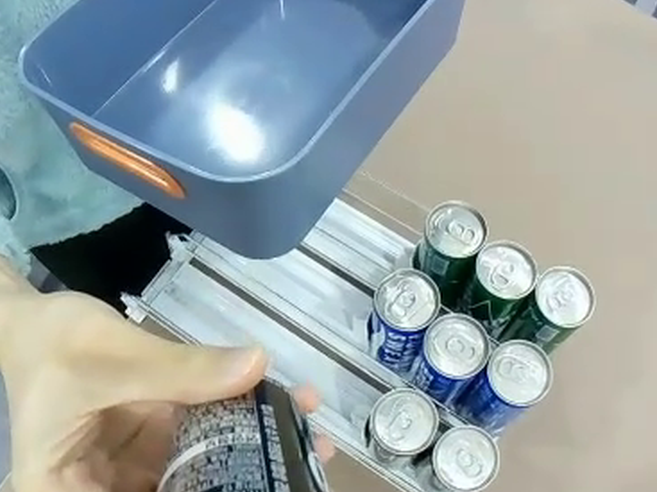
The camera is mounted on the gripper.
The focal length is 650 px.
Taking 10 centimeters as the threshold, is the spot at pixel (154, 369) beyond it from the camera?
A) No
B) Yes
B) Yes
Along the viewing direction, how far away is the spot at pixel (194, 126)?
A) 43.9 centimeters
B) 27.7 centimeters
A) 43.9 centimeters
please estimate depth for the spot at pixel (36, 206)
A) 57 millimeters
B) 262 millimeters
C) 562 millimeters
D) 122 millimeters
C) 562 millimeters
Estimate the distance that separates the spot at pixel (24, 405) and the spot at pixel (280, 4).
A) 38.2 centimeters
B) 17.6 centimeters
A) 38.2 centimeters
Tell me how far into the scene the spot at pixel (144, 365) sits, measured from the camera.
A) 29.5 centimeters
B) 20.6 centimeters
B) 20.6 centimeters
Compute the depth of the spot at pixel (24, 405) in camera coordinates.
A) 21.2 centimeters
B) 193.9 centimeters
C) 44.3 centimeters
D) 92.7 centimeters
A) 21.2 centimeters
